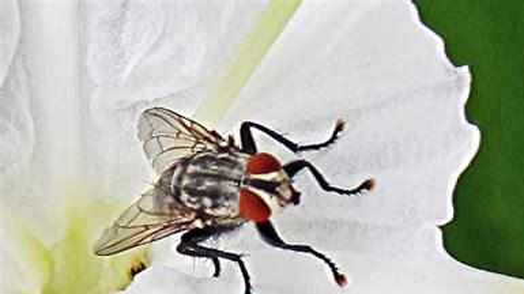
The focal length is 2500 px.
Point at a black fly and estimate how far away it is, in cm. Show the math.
Position in the image: (214, 189)
Endpoints: (105, 230), (372, 187)
Apparent size = sqrt((372 - 105)^2 + (230 - 187)^2) = 270 px
True size: about 1.4 cm
Distance from the camera = focal length * true size / apparent size = 2500 * 1.4 / 270 = 13.0 cm
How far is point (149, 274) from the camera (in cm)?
12.8
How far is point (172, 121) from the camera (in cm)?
13.1
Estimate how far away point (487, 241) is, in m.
0.144
